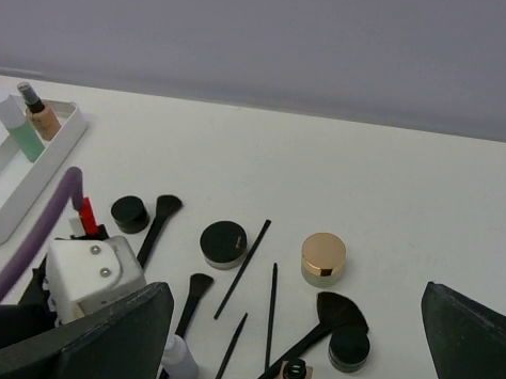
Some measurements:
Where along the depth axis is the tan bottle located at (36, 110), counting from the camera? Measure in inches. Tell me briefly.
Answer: Roughly 25.4 inches.
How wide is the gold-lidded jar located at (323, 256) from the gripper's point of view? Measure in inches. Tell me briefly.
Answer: About 2.1 inches, judging by the image.
